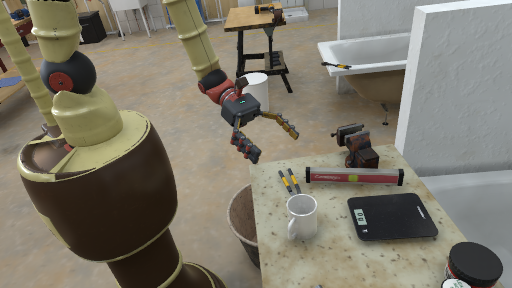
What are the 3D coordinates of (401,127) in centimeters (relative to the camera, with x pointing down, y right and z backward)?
(-7.0, 62.0, -139.5)

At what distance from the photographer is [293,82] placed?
145.55 inches

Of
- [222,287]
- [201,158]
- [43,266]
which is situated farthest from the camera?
[201,158]

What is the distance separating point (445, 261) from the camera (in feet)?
2.77

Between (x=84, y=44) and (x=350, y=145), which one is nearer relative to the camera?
(x=350, y=145)

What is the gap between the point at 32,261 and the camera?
2.01m

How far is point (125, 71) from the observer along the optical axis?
183.84 inches

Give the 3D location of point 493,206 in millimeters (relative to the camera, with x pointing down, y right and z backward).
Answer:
(267, 1015, -1398)

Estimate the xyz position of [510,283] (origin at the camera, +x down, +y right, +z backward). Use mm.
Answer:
(598, 1091, -1402)

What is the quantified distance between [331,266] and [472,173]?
921 mm

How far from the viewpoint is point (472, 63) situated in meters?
1.18

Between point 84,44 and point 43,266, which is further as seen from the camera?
point 84,44

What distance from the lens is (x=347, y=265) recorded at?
2.848 feet

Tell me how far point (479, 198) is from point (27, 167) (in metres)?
1.63

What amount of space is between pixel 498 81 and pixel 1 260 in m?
2.80

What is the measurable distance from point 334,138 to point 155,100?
212.2 centimetres

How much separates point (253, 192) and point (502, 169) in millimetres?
1148

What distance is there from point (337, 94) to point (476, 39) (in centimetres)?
221.1

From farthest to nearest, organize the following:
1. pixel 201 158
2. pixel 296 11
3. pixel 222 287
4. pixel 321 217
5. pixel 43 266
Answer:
pixel 296 11, pixel 201 158, pixel 43 266, pixel 222 287, pixel 321 217

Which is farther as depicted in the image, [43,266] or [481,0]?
[43,266]

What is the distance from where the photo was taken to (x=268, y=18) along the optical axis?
3085mm

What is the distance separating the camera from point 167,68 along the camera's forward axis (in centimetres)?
456.6

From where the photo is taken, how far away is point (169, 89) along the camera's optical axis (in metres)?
3.95
